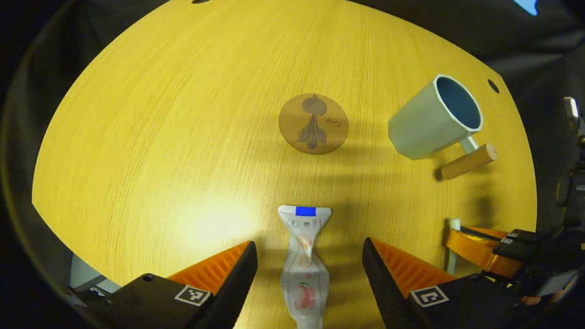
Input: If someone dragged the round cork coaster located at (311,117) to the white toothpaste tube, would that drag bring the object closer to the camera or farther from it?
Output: Closer
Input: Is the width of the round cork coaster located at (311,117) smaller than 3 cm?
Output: No
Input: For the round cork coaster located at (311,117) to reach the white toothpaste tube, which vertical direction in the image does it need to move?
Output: Down
